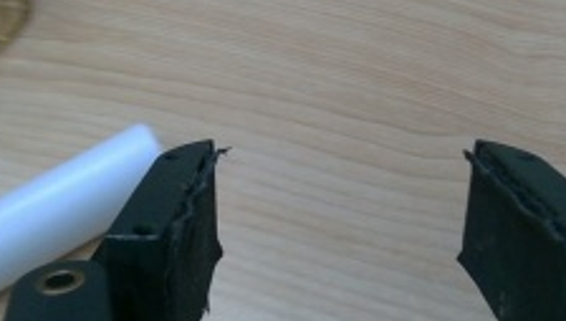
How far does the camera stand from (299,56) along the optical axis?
0.222 metres

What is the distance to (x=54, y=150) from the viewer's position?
0.204 m

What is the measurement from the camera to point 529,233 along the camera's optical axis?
0.081 meters

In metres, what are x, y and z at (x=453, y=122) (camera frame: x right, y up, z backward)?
(0.061, 0.014, -0.196)

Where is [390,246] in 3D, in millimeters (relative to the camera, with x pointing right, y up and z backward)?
(33, -26, -170)

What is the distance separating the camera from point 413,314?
157 millimetres

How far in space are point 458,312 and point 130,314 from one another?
0.364 feet

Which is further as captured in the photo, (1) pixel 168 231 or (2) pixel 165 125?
(2) pixel 165 125

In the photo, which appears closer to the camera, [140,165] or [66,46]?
[140,165]

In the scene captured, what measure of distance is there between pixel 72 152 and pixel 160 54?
0.184 feet

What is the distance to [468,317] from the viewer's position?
6.09 inches

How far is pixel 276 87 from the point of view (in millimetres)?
213

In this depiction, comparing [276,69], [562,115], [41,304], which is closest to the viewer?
[41,304]

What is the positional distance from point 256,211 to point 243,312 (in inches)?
1.34

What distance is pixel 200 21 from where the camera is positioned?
24.0 cm

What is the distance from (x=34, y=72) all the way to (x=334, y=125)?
12.9cm

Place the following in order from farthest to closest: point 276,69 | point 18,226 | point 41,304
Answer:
point 276,69 > point 18,226 > point 41,304

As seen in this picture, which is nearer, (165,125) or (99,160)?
(99,160)

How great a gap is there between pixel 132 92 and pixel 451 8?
13.7cm

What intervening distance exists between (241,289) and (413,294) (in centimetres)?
5.1

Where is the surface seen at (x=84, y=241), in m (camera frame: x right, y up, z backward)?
(-0.063, -0.026, -0.177)

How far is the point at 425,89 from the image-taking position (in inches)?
8.11

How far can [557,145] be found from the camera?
0.186m
